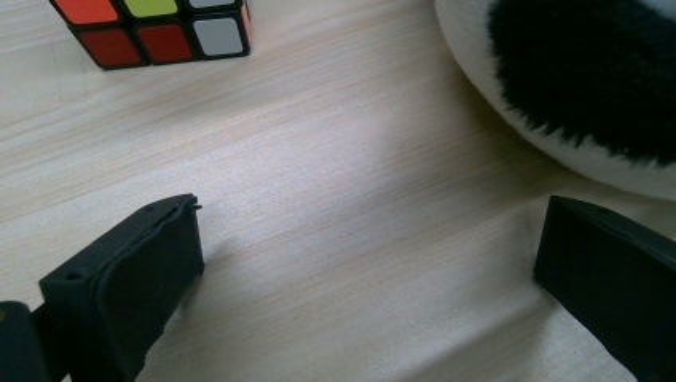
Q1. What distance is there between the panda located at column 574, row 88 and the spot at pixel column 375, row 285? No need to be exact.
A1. About 6 centimeters.

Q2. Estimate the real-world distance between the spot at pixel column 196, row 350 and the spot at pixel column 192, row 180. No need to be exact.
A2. About 5 centimeters.

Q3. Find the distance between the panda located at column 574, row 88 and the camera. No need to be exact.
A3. About 5 centimeters.

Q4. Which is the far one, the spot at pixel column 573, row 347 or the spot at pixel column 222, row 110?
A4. The spot at pixel column 222, row 110.

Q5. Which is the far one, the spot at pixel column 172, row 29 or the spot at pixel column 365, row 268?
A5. The spot at pixel column 172, row 29.

